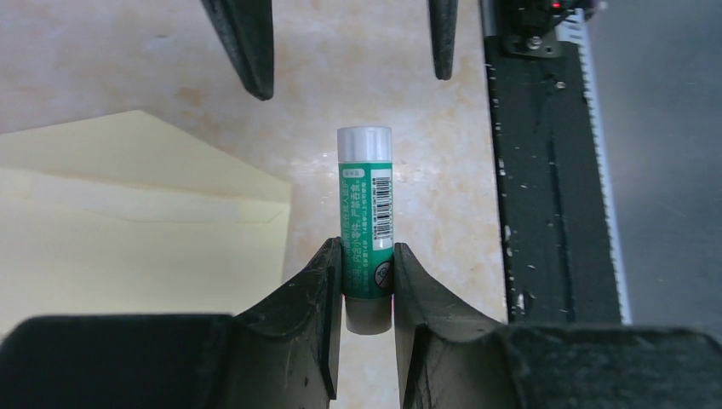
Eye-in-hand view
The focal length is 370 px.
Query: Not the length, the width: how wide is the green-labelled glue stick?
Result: 1.8 cm
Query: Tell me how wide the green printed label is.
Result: 1.8 cm
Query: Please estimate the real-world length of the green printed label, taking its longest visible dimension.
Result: 4.7 cm
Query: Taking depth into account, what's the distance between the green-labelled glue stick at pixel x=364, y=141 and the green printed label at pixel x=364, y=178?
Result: 1.3 cm
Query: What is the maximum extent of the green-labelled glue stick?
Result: 7.3 cm
